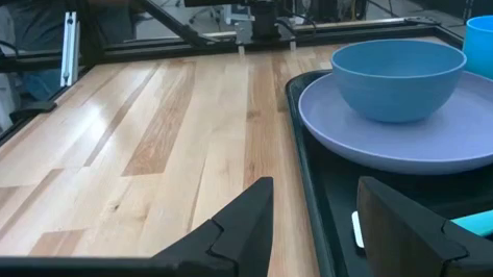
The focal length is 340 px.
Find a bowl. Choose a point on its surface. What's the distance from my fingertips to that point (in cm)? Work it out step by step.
Where the fingertips would meet: pixel (316, 188), depth ≈ 10.9 cm
Bowl: pixel (394, 85), depth ≈ 33.4 cm
Ahead = object depth − fingertip depth = 33.4 − 10.9 = 22.5 cm
Right of the fingertips ≈ 9.9 cm
Down from the fingertips ≈ -6.3 cm
Straight-line distance = √(ahead² + right² + down²) = √(22.5² + 9.9² + (-6.3)²) = 25.4 cm
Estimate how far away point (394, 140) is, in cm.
37.2
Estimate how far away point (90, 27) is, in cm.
66.8
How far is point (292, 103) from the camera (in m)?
0.444
